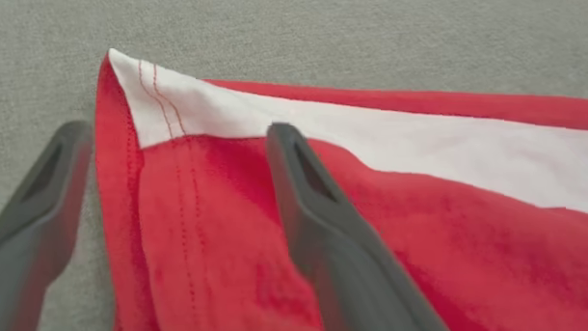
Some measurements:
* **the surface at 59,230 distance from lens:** 0.076 m
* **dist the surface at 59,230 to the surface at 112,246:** 0.070 m
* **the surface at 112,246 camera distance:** 0.143 m
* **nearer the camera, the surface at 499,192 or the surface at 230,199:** the surface at 230,199
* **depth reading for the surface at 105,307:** 0.139 m
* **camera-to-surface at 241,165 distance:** 0.166 m
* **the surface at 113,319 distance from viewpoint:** 0.136 m
